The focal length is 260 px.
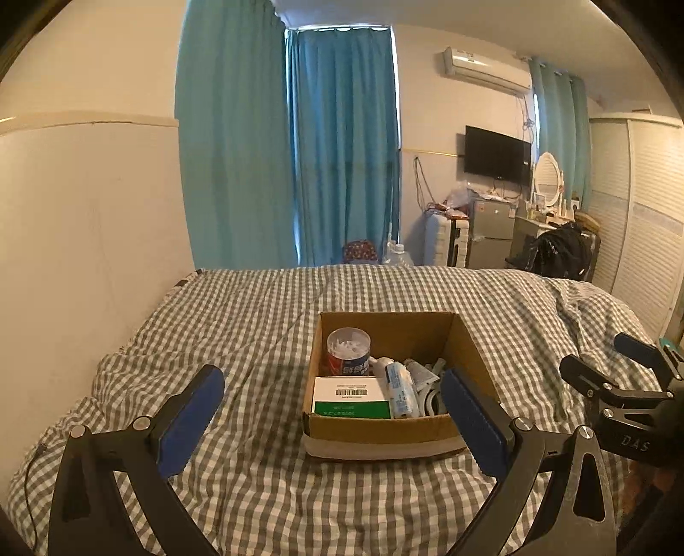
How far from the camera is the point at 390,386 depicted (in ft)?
0.93

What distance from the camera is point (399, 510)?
0.20m

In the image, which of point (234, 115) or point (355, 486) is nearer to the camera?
point (355, 486)

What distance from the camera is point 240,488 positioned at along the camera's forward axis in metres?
0.23

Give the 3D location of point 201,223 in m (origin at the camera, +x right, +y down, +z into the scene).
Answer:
(-0.490, -0.259, 0.876)

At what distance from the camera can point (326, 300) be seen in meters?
0.58

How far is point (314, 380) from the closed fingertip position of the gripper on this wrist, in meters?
0.19

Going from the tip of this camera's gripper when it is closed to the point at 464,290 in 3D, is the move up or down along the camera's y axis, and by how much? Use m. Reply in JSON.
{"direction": "up", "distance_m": 0.042}

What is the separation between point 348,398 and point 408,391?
68 millimetres

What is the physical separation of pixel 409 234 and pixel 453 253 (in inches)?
20.35

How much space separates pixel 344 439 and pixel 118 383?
15.39 inches

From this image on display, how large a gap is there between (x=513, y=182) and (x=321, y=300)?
2348 mm

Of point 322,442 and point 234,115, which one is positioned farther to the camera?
point 234,115

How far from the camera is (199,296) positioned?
60.3cm

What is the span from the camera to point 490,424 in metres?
0.07

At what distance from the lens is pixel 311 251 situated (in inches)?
95.93

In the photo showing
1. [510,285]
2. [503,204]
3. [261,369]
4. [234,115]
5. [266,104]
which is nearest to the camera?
[261,369]

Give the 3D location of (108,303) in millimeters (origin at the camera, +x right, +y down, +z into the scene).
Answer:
(-454, 21, 391)

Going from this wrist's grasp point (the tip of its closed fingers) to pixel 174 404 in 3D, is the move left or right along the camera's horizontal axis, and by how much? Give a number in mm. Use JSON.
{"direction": "left", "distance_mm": 54}

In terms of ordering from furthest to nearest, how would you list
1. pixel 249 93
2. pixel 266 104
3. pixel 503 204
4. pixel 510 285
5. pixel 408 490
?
pixel 503 204, pixel 266 104, pixel 249 93, pixel 510 285, pixel 408 490

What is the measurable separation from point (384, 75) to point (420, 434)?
8.298 ft

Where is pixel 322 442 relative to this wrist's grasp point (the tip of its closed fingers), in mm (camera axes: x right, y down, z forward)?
(-9, 124, 118)

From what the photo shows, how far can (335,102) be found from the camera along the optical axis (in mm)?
1848

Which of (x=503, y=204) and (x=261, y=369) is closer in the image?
(x=261, y=369)

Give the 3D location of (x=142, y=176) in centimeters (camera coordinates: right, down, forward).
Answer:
(-45.7, -28.1, 46.6)

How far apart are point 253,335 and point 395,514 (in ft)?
1.31

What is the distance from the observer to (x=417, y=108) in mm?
1761
